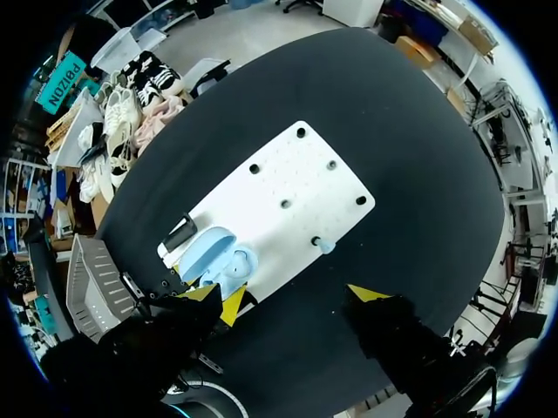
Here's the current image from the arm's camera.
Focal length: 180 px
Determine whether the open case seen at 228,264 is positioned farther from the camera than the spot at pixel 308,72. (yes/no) no
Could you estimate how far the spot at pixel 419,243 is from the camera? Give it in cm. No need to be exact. 23 cm
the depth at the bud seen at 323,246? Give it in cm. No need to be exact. 20 cm
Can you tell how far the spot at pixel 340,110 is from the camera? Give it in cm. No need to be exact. 24 cm
